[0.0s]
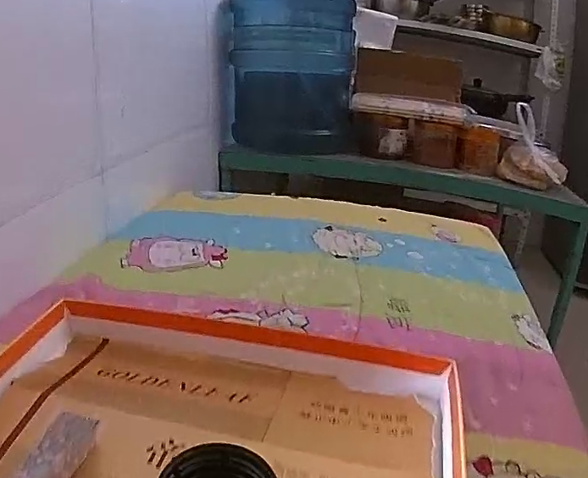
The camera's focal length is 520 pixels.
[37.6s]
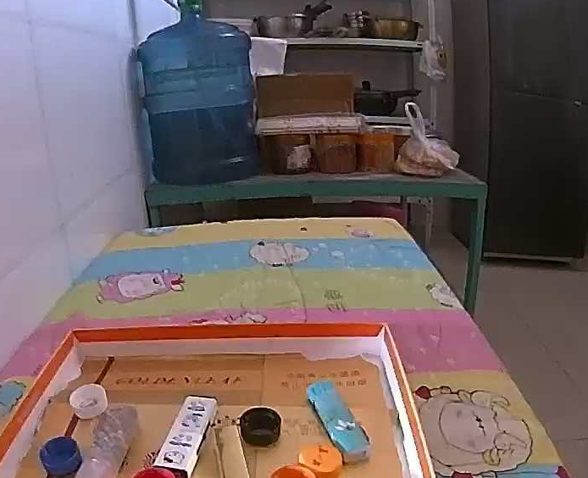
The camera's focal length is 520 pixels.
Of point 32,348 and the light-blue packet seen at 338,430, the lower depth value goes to the light-blue packet seen at 338,430.
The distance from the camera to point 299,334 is 470 millimetres.
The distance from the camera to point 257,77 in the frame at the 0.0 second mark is 1113 millimetres.
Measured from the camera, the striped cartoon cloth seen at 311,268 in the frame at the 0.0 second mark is 548 millimetres away.
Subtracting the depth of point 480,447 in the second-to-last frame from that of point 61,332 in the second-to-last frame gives 74 millimetres.
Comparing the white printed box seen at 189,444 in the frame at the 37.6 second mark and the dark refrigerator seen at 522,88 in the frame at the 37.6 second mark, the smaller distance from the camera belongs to the white printed box.
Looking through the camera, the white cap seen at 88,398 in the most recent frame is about 387 millimetres away.
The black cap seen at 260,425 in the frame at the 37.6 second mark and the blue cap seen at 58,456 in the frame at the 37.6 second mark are 154 millimetres apart.
